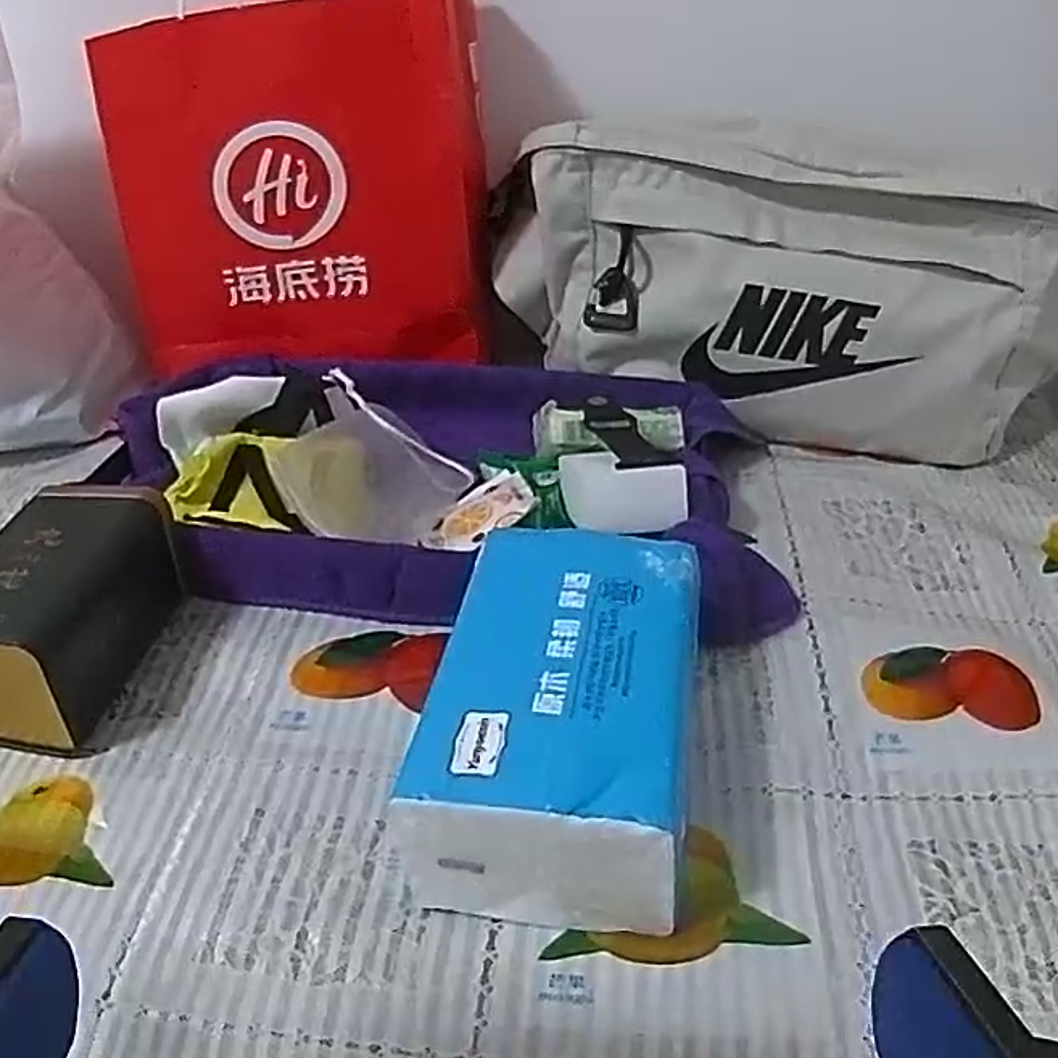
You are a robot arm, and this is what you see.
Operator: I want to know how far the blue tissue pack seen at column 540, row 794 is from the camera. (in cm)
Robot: 29.4 centimeters.
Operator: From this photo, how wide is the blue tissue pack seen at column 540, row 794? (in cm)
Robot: 8.6 centimeters.
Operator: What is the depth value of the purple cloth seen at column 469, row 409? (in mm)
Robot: 604 millimeters.
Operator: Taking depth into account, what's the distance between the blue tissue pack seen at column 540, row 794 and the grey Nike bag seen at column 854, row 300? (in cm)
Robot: 38.7 centimeters.
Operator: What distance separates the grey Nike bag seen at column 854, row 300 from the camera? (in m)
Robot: 0.518 meters.
